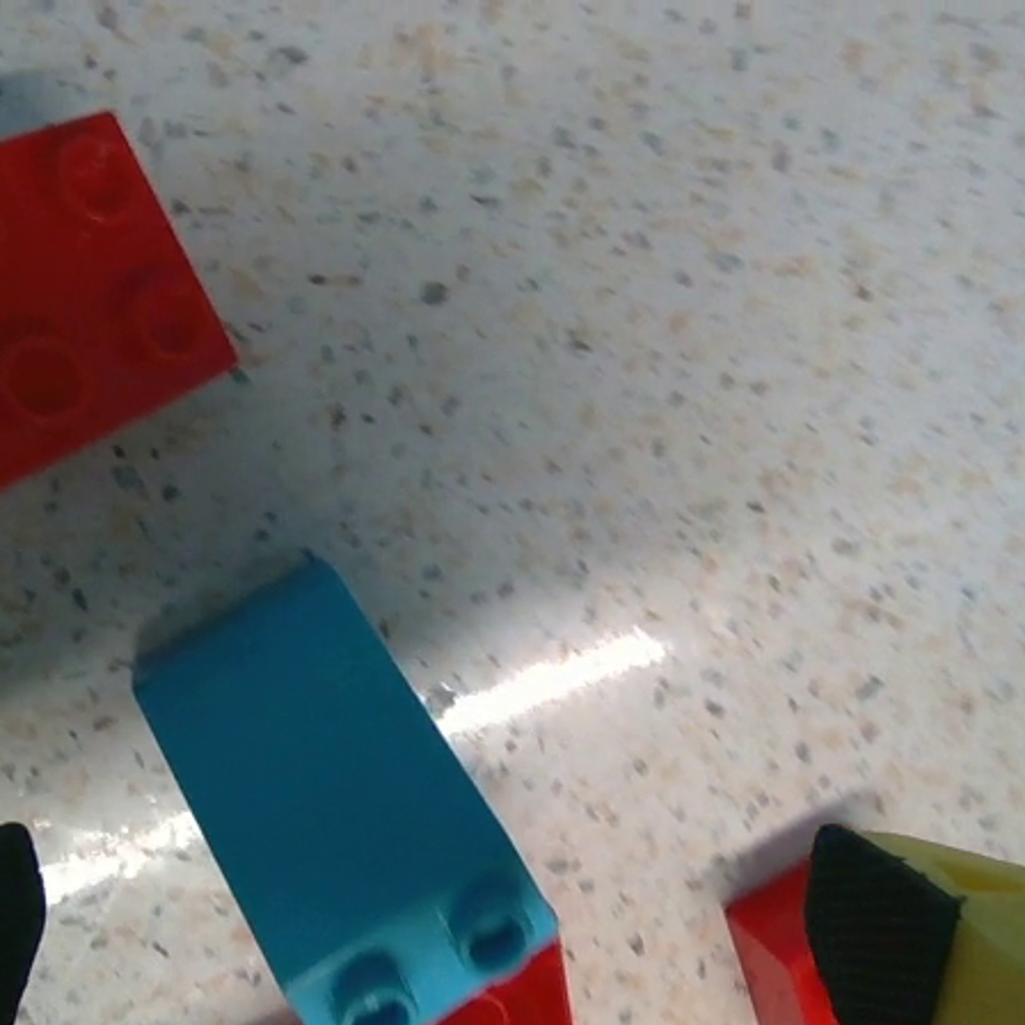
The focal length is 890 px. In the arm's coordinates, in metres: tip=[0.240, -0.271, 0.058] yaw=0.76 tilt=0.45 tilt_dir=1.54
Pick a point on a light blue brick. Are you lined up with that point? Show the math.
Light blue brick: pixel (332, 824)
Spot straight below the gripper: (388, 820)
Error right in the picture: about -0.006 m
Error up in the picture: about -0.002 m
Picture right, in the arm's axes = (cos(yaw), sin(yaw)) = (cos(0.76), sin(0.76)) = (0.725, 0.689)
Picture up, in the arm's axes = (-sin(yaw), cos(yaw)) = (-0.689, 0.725)
Move = error right * picture right + error up * picture up = -0.006 * (0.725, 0.689) + (-0.002) * (-0.689, 0.725) = (-0.003, -0.006) m
Goal = tip + move = (0.240, -0.271) + (-0.003, -0.006) = (0.237, -0.277) m
Length of the move = sqrt((-0.003)^2 + (-0.006)^2) = 0.007 m
Lined up (within 0.02 m)? 0.007 < 0.02, so yes
